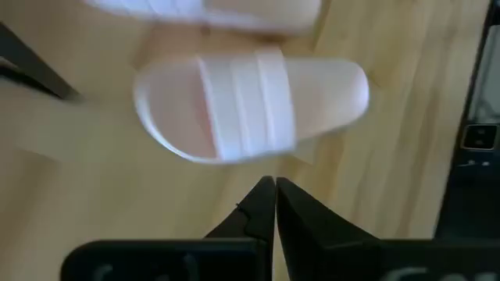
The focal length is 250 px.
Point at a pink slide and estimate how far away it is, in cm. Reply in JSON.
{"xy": [230, 106], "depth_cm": 23.0}
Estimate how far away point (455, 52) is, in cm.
45.1
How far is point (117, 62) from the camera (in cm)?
24.3
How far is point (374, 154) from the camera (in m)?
0.364
